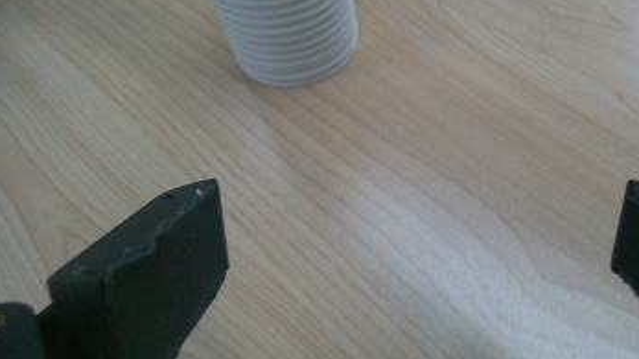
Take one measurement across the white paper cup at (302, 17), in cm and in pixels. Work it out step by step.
Actual size ~ 6.7 cm
Edge pixels: (220, 17), (354, 17)
Size in the image = 354 - 220 = 134 px
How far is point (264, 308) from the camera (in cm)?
16.4
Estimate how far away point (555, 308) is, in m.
0.16
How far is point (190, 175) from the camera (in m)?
0.20
